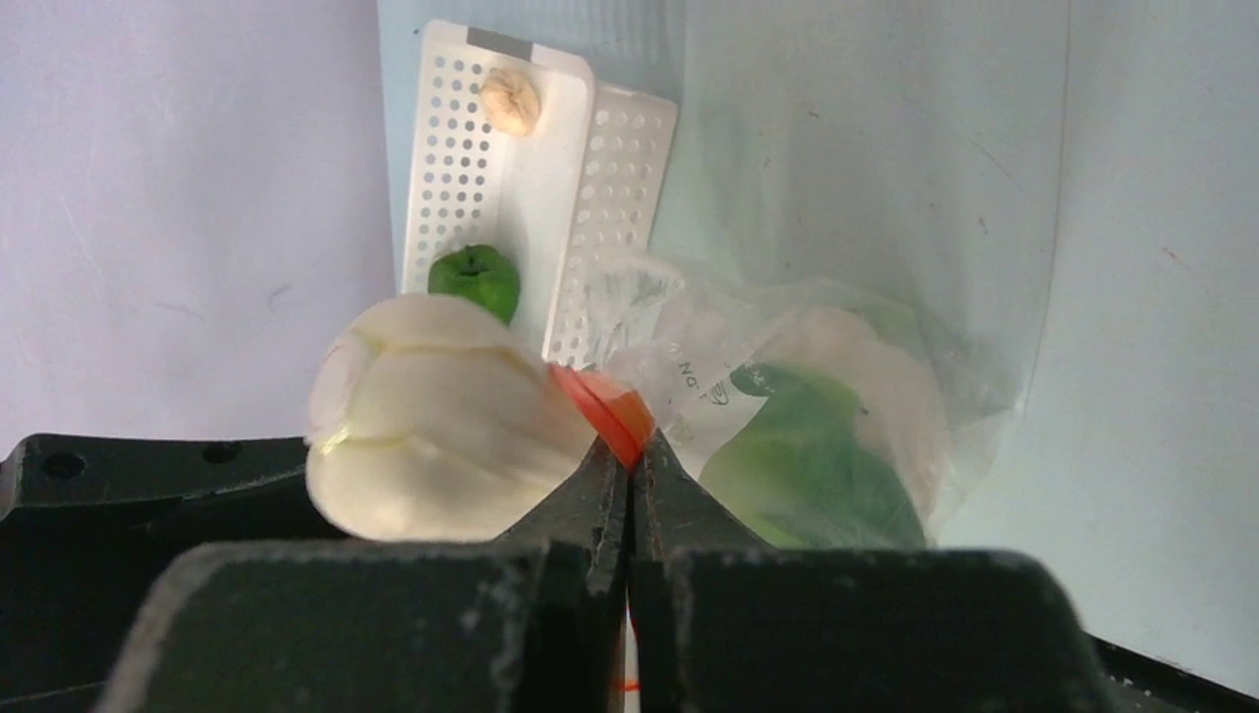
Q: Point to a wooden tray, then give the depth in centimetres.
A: not in view
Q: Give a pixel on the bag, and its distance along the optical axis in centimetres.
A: (891, 372), 32 centimetres
